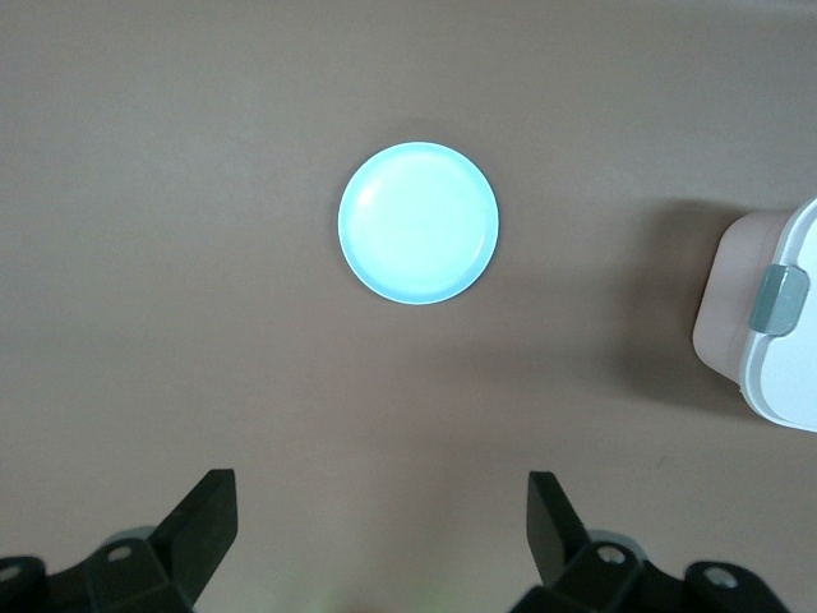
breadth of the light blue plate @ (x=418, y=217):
18.6 centimeters
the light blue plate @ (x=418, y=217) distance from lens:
58.6 centimeters
